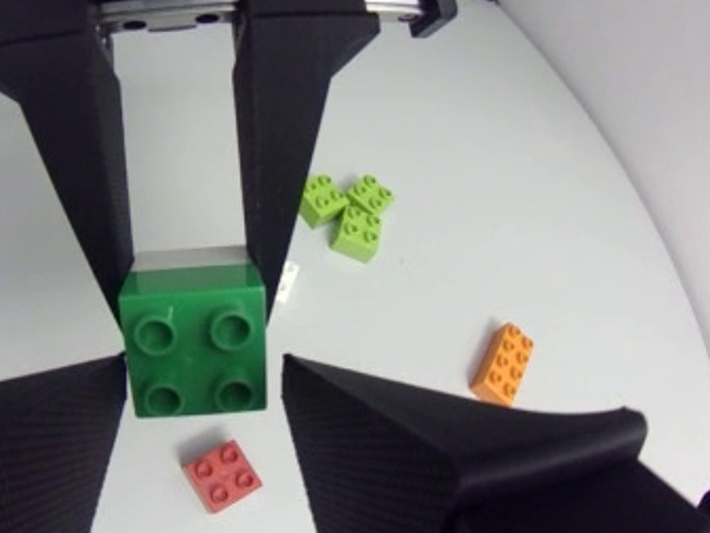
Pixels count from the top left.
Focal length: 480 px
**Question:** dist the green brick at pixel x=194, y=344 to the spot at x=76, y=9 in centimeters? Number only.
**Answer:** 9.3

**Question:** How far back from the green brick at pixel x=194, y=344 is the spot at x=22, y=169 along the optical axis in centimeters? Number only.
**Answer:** 15.7

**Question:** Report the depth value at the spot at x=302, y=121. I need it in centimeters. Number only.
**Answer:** 10.5

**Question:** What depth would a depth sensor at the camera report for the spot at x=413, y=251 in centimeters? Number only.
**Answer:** 39.4

